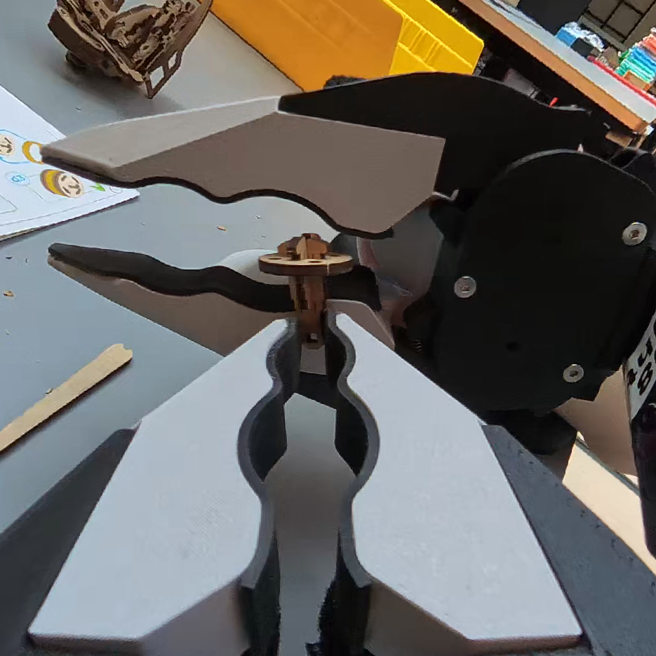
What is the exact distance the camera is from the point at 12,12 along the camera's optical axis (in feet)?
1.218

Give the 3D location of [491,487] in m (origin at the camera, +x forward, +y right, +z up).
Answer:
(0.082, 0.024, -0.024)

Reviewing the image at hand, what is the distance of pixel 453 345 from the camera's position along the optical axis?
0.517ft

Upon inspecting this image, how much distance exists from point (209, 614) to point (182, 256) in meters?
0.234

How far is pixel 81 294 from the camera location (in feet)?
0.750

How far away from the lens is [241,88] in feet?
1.577

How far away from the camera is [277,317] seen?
0.158 metres

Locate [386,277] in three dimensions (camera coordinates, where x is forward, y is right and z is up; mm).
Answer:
(183, 19, 15)

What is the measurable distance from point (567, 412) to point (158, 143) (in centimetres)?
26.2

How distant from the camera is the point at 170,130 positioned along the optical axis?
141 mm

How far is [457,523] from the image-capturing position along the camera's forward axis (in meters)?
0.076

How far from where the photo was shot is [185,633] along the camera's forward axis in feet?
0.208

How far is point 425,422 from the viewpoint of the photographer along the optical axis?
0.096 metres

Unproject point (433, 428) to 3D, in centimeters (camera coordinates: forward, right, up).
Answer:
(9.5, 1.8, -1.7)
